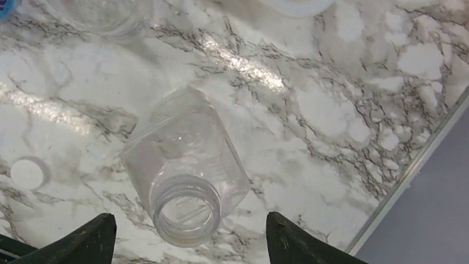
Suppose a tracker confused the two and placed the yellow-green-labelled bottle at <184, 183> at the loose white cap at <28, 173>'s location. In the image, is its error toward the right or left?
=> Left.
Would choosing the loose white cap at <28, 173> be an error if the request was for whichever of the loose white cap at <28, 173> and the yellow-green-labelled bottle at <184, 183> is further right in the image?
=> Yes.
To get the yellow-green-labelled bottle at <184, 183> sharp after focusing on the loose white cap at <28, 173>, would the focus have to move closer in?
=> Yes.
